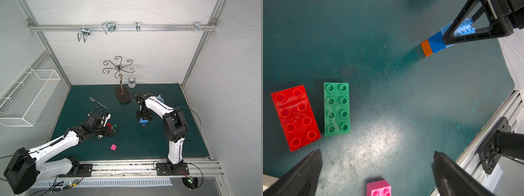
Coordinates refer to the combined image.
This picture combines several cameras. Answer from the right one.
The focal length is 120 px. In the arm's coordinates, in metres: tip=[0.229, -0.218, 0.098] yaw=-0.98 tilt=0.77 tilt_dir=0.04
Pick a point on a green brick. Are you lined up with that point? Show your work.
Green brick: at (336, 109)
Spot straight below the gripper: (351, 139)
Offset right in the picture ≈ -0.025 m
Offset up in the picture ≈ 0.041 m
Picture right, in the arm's axes = (cos(yaw), sin(yaw)) = (cos(-0.98), sin(-0.98)) = (0.557, -0.830)
Picture up, in the arm's axes = (-sin(yaw), cos(yaw)) = (0.830, 0.557)
Move = offset right × picture right + offset up × picture up = -0.025 × (0.557, -0.830) + 0.041 × (0.830, 0.557) = (0.020, 0.044) m
Target = tip + move = (0.229, -0.218) + (0.020, 0.044) = (0.249, -0.174) m
Length of the move = √(0.020² + 0.044²) = 0.048 m
Lined up (within 0.02 m)? 0.048 ≥ 0.02, so no
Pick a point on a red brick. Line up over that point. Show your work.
Red brick: at (295, 118)
Spot straight below the gripper: (351, 139)
Offset right in the picture ≈ -0.067 m
Offset up in the picture ≈ 0.031 m
Picture right, in the arm's axes = (cos(yaw), sin(yaw)) = (cos(-0.98), sin(-0.98)) = (0.557, -0.830)
Picture up, in the arm's axes = (-sin(yaw), cos(yaw)) = (0.830, 0.557)
Move = offset right × picture right + offset up × picture up = -0.067 × (0.557, -0.830) + 0.031 × (0.830, 0.557) = (-0.012, 0.073) m
Target = tip + move = (0.229, -0.218) + (-0.012, 0.073) = (0.217, -0.145) m
Length of the move = √((-0.012)² + 0.073²) = 0.074 m
Lined up already (within 0.02 m)? 0.074 ≥ 0.02, so no
